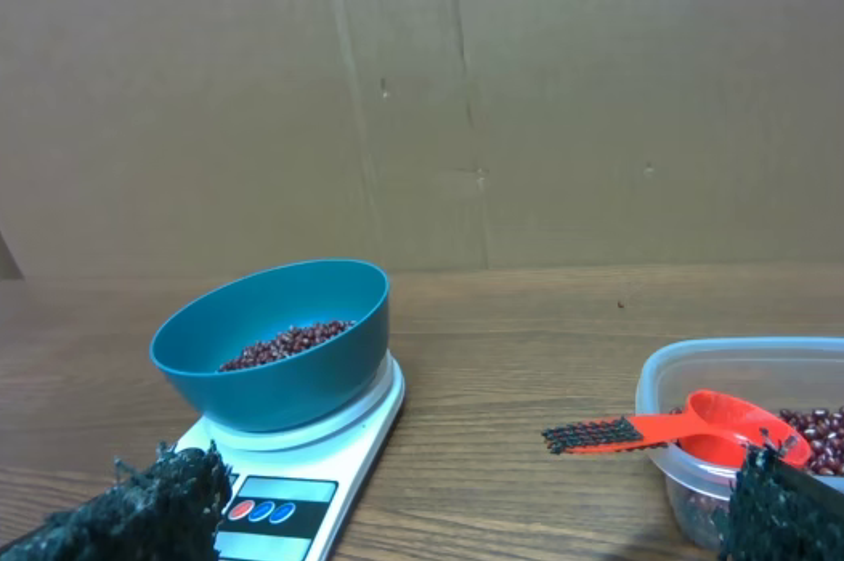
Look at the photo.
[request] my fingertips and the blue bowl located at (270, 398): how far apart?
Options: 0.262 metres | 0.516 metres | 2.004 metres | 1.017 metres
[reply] 0.262 metres
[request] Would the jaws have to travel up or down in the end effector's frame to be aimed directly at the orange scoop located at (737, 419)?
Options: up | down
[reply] down
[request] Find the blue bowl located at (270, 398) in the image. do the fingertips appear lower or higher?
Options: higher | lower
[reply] lower
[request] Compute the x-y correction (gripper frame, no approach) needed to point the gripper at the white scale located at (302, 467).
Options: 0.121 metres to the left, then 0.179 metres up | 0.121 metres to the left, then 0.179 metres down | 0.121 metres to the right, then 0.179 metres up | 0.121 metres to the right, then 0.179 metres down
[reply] 0.121 metres to the left, then 0.179 metres down
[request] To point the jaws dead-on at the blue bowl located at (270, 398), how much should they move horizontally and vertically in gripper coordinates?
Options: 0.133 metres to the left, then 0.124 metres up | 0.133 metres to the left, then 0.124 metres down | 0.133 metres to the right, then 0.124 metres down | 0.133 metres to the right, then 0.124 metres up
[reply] 0.133 metres to the left, then 0.124 metres down
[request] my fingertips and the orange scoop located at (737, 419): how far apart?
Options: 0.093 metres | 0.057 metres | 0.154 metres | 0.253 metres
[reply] 0.253 metres
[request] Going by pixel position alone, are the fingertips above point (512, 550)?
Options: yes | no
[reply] yes
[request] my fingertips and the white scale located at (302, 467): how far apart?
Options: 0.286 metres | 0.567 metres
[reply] 0.286 metres
